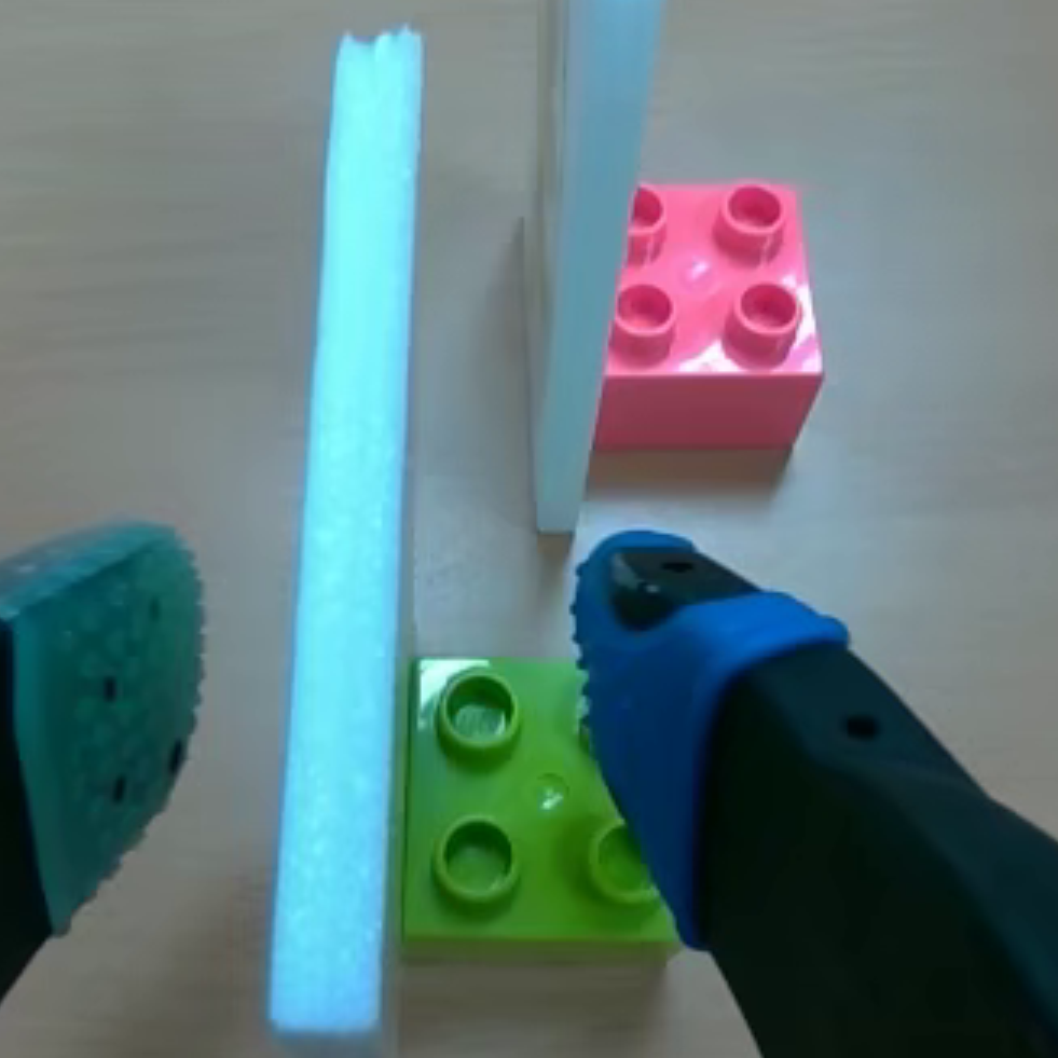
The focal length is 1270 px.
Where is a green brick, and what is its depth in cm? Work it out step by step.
Location: (525, 868)
Endpoints: (538, 661), (538, 956)
Size in pixels = 956 - 661 = 295 px
Actual size ~ 3.3 cm
Distance from the camera = focal length * actual size / size in pixels = 1270 * 3.3 / 295 = 14.2 cm
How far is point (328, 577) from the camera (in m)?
0.092
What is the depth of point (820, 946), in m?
0.073
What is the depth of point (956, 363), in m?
0.192
